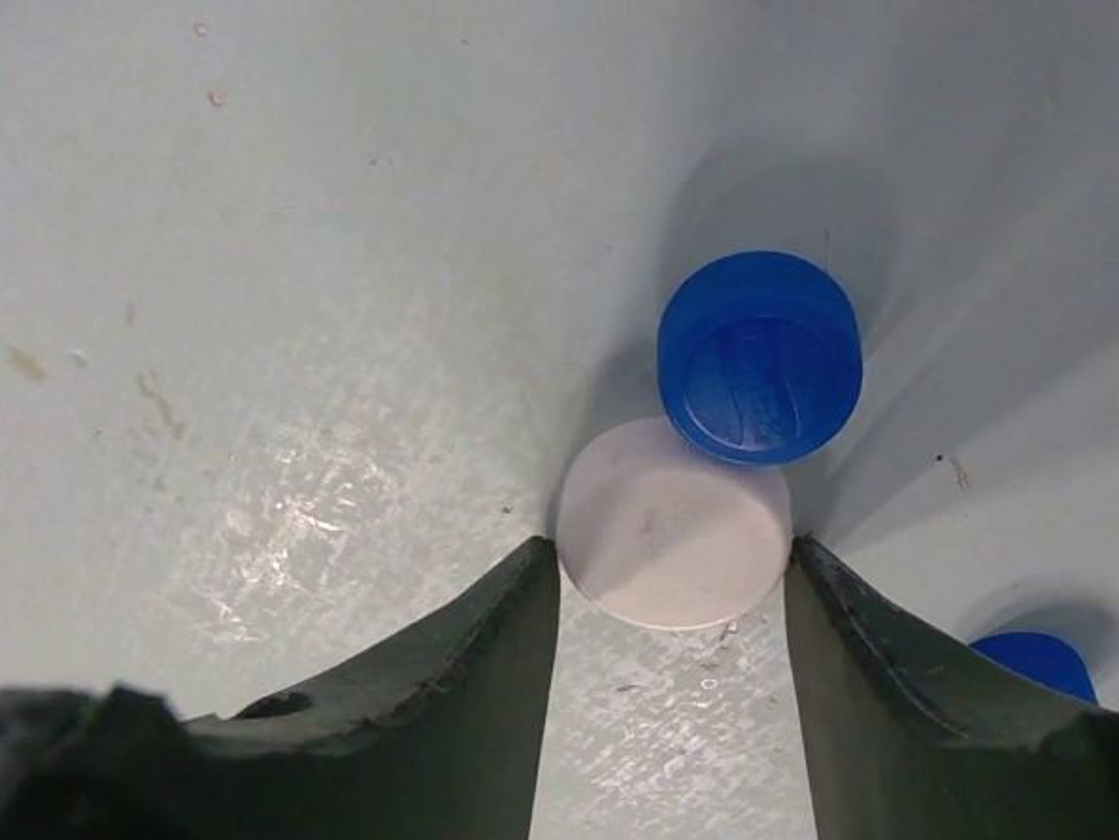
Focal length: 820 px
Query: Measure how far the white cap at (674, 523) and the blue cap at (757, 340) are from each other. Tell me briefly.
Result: Best guess: 1.4 inches.
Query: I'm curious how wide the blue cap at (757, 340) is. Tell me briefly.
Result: Best guess: 1.1 inches.
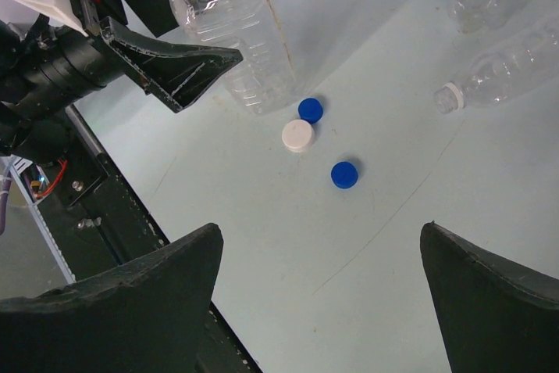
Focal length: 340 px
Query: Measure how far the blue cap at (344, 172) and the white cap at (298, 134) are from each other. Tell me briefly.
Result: Best guess: 3.0 inches.
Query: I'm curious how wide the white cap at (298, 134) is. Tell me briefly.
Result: Best guess: 1.5 inches.
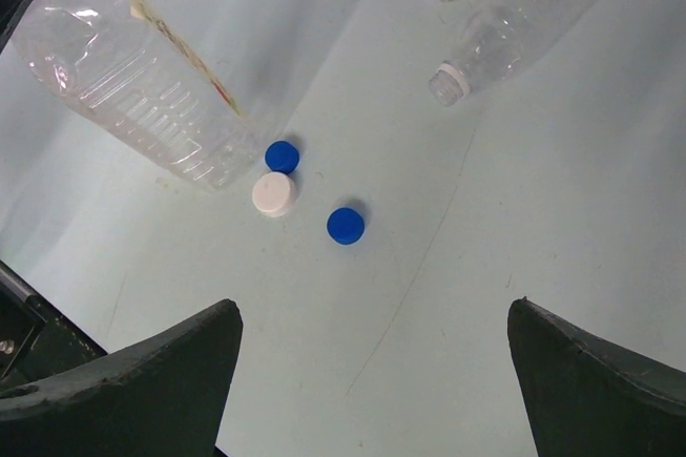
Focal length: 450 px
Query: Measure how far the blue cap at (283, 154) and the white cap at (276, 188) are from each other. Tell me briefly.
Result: Best guess: 1.3 inches.
